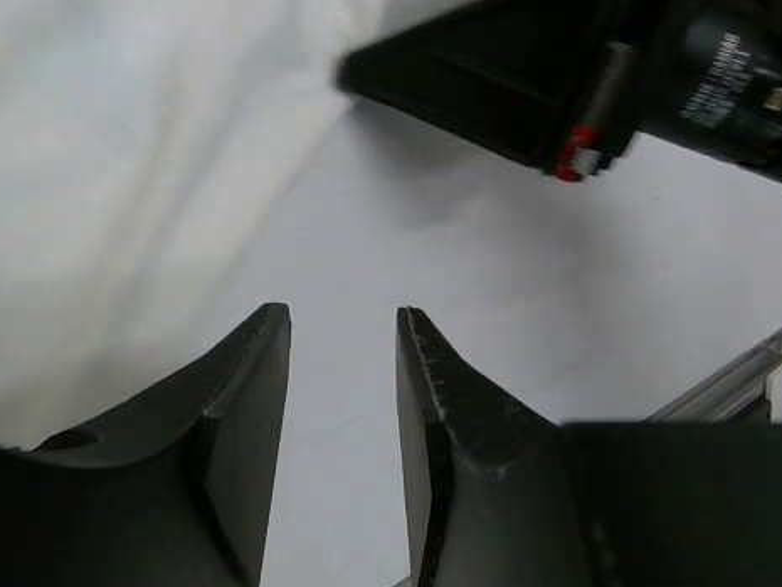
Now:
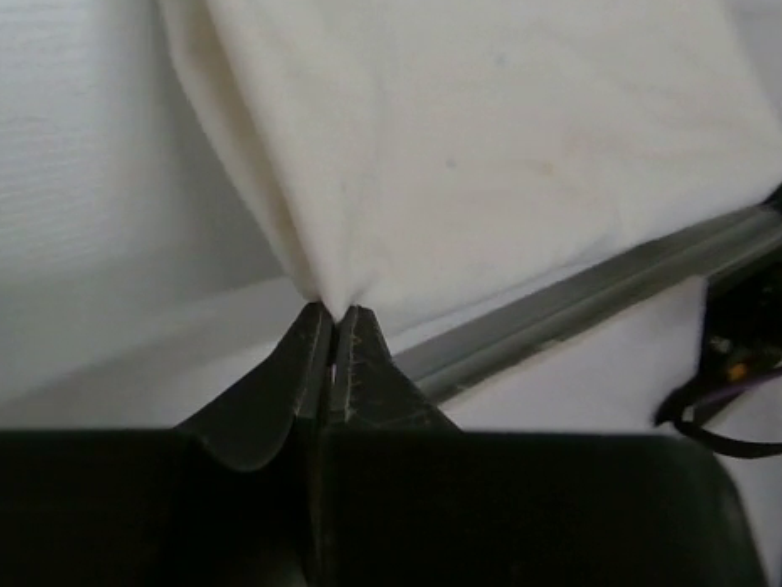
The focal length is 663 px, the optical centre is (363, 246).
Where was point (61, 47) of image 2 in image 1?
hidden
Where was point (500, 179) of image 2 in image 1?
hidden
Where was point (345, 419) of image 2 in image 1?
on the gripper
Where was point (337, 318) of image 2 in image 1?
on the gripper
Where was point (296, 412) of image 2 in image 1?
on the gripper
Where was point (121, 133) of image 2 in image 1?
hidden
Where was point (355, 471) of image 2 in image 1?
on the gripper
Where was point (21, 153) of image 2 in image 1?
hidden
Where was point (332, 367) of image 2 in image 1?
on the gripper
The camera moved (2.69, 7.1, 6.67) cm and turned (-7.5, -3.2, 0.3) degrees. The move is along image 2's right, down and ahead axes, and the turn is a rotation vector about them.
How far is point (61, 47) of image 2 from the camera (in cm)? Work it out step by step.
Same point in image 1: hidden, so can't triangulate
Depth by eye ≈ 16.9 cm
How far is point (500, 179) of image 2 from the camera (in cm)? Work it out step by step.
Same point in image 1: hidden, so can't triangulate
Depth by eye ≈ 23.2 cm
